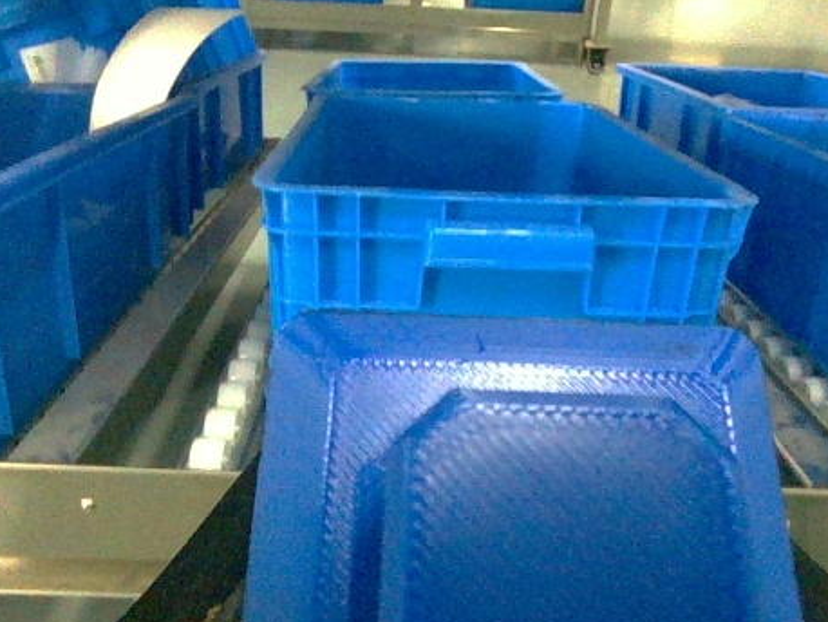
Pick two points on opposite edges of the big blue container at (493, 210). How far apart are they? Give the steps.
Real size ≈ 30.1 cm
Edges: (266, 211), (749, 209)
Size in pixels = √((749 - 266)² + (211 - 209)²) = 483 px
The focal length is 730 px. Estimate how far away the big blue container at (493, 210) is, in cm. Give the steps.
Distance = focal length · real size / size in pixels = 730 · 30.1 / 483 = 45.5 cm
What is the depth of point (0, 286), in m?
0.436
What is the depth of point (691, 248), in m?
0.462
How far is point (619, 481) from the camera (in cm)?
6.3
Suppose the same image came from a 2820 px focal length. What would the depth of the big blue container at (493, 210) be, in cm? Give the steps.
Distance = focal length · real size / size in pixels = 2820 · 30.1 / 483 = 175.7 cm
